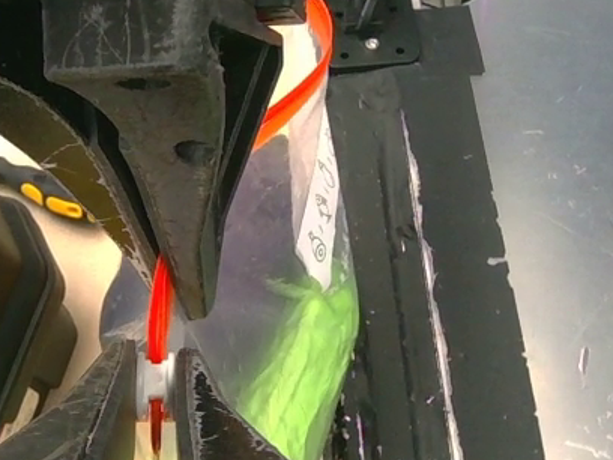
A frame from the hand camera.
Is it the surface at column 39, row 429 or the surface at column 39, row 322 that's farther from the camera?
The surface at column 39, row 322
Which has the larger depth value, the surface at column 9, row 81 or the surface at column 355, row 457?
The surface at column 355, row 457
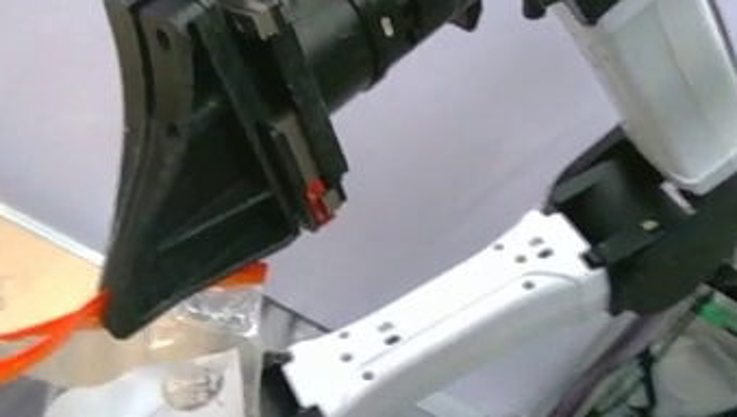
Is it the surface at column 229, row 105 or the surface at column 414, row 320 that's farther from the camera?
The surface at column 414, row 320
Which has the larger depth value, the surface at column 575, row 287 or the surface at column 385, row 3?
The surface at column 575, row 287
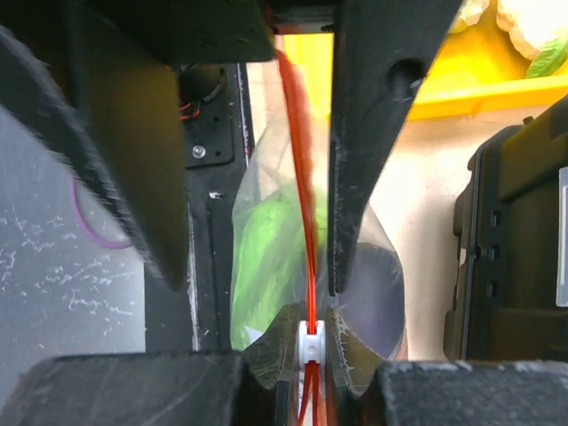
Is it the surface at column 118, row 187 or the surface at column 453, row 276 that's farther from the camera?
The surface at column 453, row 276
Which has the larger depth value, the surface at column 161, row 216 or the surface at column 448, row 156?
The surface at column 448, row 156
